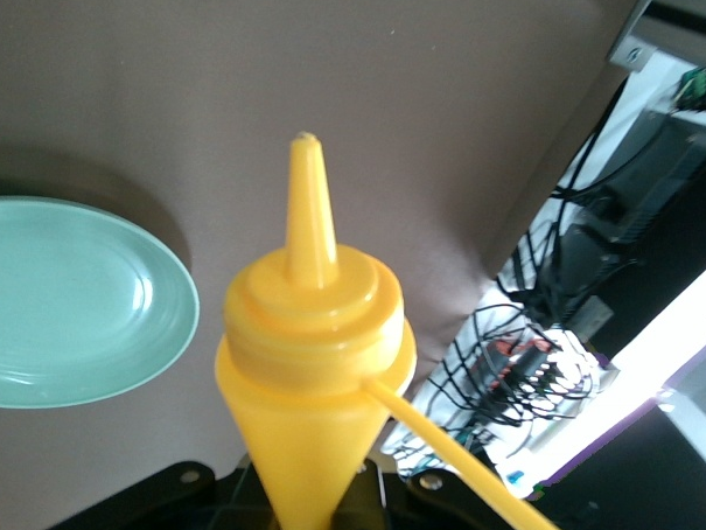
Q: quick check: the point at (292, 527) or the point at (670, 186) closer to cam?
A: The point at (292, 527), I think.
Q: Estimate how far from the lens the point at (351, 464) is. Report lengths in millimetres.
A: Roughly 96 mm from the viewpoint.
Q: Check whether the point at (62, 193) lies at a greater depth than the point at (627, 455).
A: no
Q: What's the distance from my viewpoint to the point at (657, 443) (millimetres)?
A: Around 653 mm.
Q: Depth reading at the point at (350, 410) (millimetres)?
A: It's about 88 mm away.
